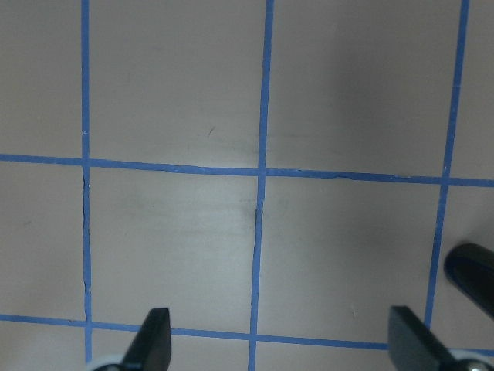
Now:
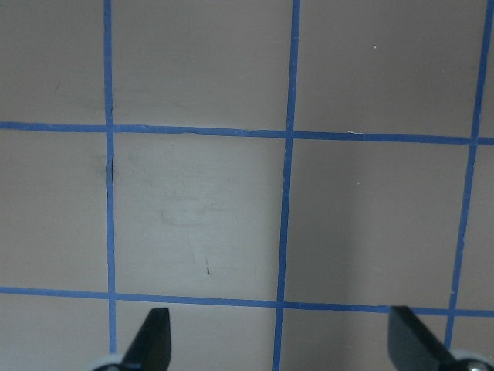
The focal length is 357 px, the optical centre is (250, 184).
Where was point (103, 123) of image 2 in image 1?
[256, 166]
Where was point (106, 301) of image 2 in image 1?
[247, 342]
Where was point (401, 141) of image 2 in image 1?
out of view
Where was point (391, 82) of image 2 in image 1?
out of view
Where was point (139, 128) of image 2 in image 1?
[291, 172]
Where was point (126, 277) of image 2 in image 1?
[268, 319]
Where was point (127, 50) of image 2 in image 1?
[285, 95]
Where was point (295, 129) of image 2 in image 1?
[451, 175]
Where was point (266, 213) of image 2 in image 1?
[416, 259]
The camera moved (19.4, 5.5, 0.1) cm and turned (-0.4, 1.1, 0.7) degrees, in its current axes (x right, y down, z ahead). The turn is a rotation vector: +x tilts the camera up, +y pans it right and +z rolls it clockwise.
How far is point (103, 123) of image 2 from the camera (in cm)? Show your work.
In image 1: (256, 166)
Lens distortion: small
Without the rotation = (256, 166) rotated by (0.4, -1.1, -0.7) degrees = (249, 163)
Shift in x = 249 − 103 = 146 px
Pixels from centre = 249 − 250 = -1 px
Depth = (focal length × move right − pixels from centre × move ahead) ÷ shift = (357 × 19.4 − (-1) × 0.1) ÷ 146 = (6925.8 − (-0.1)) ÷ 146 = 6925.9 ÷ 146 = 47.4 cm
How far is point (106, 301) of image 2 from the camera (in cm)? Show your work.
In image 1: (247, 342)
Lens distortion: small
Without the rotation = (247, 342) rotated by (0.4, -1.1, -0.7) degrees = (242, 339)
Shift in x = 242 − 106 = 136 px
Pixels from centre = 242 − 250 = -8 px
Depth = (focal length × move right − pixels from centre × move ahead) ÷ shift = (357 × 19.4 − (-8) × 0.1) ÷ 136 = (6925.8 − (-0.8)) ÷ 136 = 6926.6 ÷ 136 = 50.9 cm
